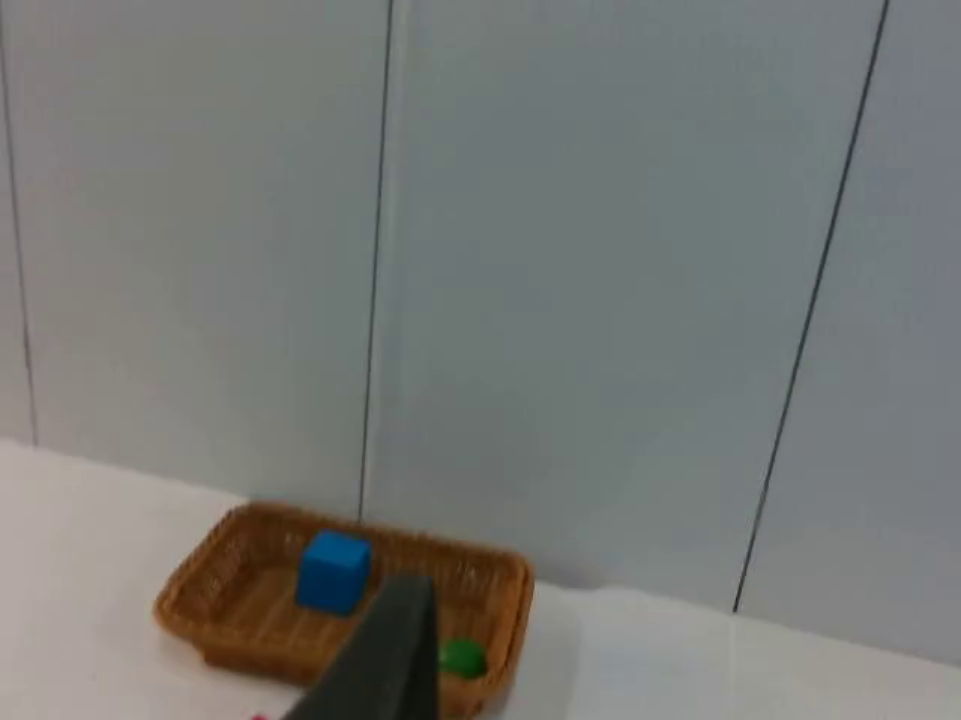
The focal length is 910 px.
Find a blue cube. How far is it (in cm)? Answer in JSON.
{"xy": [335, 561], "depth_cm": 81.1}
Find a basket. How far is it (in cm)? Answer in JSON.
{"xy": [225, 600], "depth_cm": 83.2}
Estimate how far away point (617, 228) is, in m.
0.811
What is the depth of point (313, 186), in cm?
86.7
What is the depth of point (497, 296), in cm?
86.6
